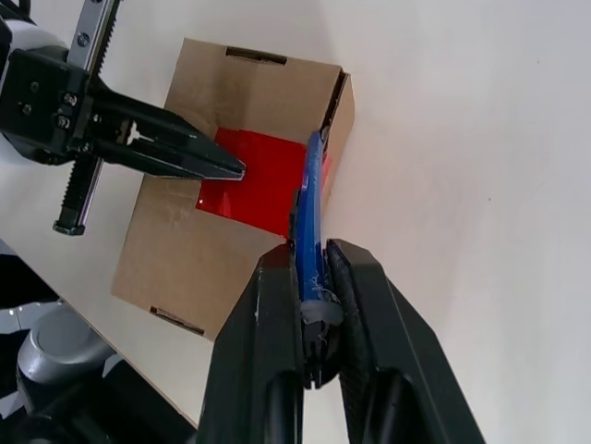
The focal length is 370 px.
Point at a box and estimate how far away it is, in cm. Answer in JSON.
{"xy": [187, 261], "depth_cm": 18.1}
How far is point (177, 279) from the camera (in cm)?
18.1
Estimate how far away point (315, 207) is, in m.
0.096
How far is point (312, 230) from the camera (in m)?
0.090
